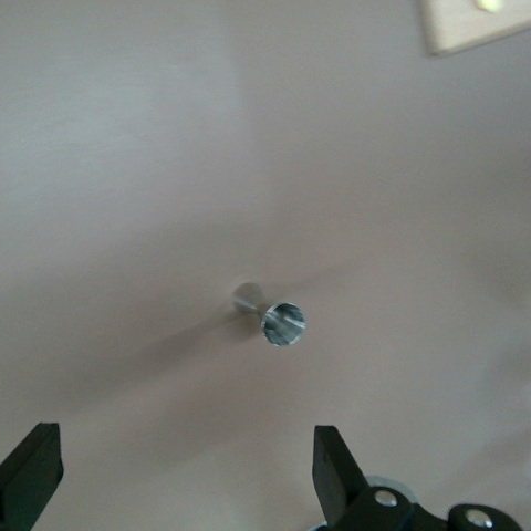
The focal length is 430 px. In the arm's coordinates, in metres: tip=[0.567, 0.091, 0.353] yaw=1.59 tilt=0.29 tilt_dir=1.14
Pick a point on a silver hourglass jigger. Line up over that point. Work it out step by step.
Silver hourglass jigger: at (282, 320)
Where the gripper would land: (128, 262)
Offset right in the image ≈ 0.153 m
Offset up in the image ≈ -0.056 m
Image right, in the arm's axes = (cos(yaw), sin(yaw)) = (cos(1.59), sin(1.59)) = (-0.019, 1.000)
Image up, in the arm's axes = (-sin(yaw), cos(yaw)) = (-1.000, -0.019)
Move = offset right × image right + offset up × image up = 0.153 × (-0.019, 1.000) + (-0.056) × (-1.000, -0.019) = (0.053, 0.154) m
Target = tip + move = (0.567, 0.091) + (0.053, 0.154) = (0.620, 0.245) m
Distance to move = √(0.053² + 0.154²) = 0.163 m
Already lined up (within 0.02 m)? 0.163 ≥ 0.02, so no
